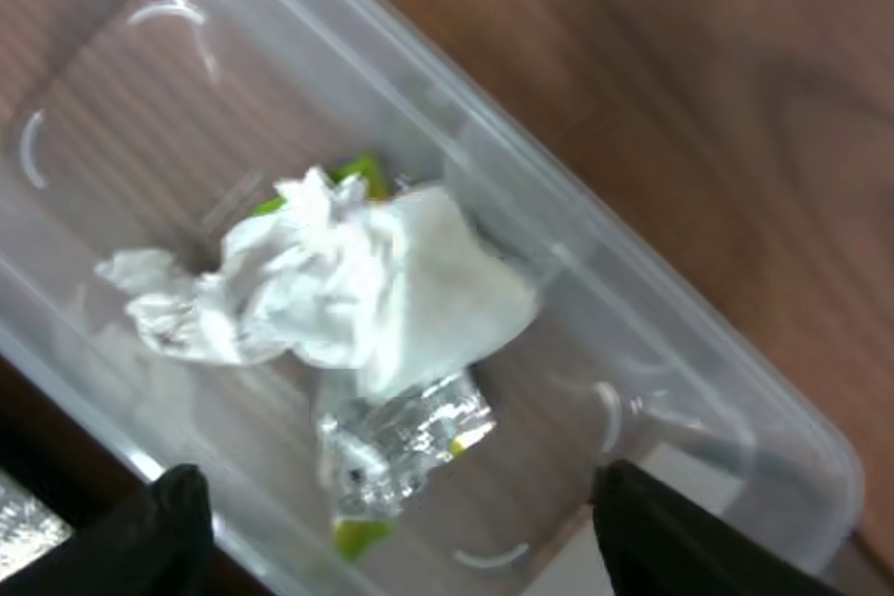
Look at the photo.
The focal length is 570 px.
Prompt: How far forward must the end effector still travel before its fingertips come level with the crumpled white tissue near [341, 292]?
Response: 0.117 metres more.

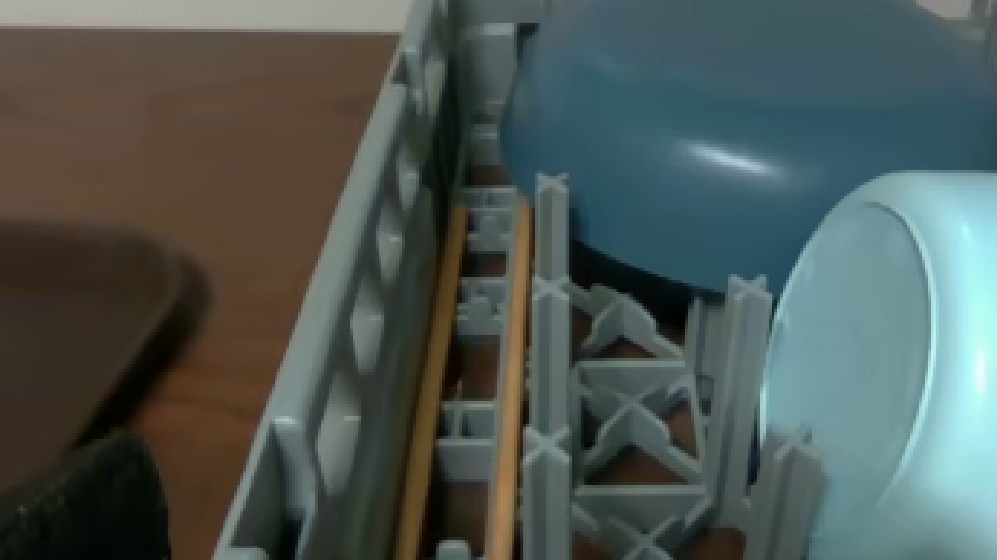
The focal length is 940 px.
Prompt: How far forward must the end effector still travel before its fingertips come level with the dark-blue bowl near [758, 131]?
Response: 0.203 metres more.

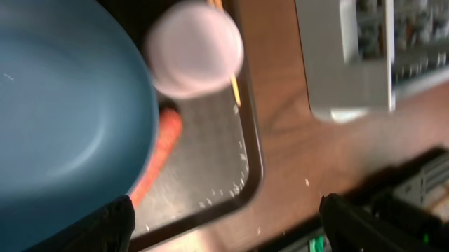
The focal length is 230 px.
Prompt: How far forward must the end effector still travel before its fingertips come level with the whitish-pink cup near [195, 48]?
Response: 0.084 metres more.

